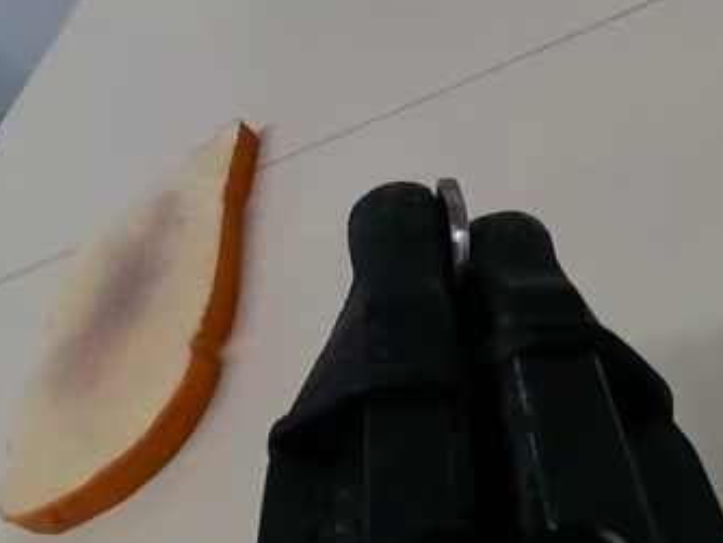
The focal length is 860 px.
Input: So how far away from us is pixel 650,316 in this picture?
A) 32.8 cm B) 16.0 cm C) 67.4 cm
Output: B
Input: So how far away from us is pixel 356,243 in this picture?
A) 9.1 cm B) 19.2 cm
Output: A
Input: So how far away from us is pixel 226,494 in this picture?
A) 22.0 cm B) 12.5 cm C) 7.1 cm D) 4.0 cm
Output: A
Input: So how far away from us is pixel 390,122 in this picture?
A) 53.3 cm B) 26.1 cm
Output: B
